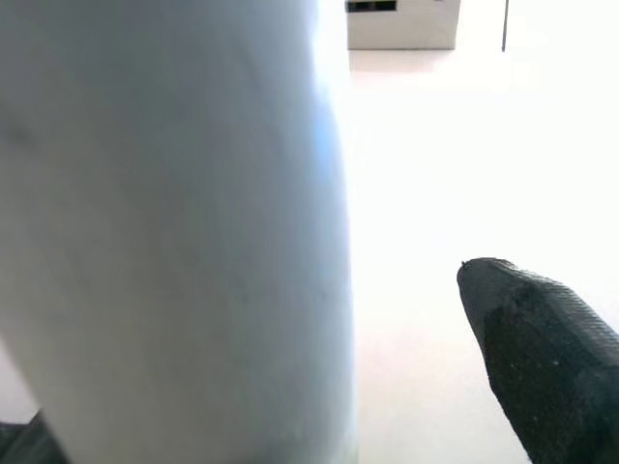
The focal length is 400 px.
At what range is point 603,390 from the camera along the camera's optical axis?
0.185 ft

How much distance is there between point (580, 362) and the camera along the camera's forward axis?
0.197 ft

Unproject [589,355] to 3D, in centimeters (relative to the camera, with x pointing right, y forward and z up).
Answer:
(4.2, 6.0, -1.9)

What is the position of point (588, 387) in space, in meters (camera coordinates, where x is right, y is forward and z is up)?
(0.041, 0.058, -0.023)

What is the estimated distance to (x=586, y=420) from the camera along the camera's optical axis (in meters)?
0.058

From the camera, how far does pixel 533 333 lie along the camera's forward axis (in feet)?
0.224

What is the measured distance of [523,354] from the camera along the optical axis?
0.233 feet

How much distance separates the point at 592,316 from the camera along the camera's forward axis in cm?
6.4

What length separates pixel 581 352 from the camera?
0.061 m

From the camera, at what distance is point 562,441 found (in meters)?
0.062

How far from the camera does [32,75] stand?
2.85 inches
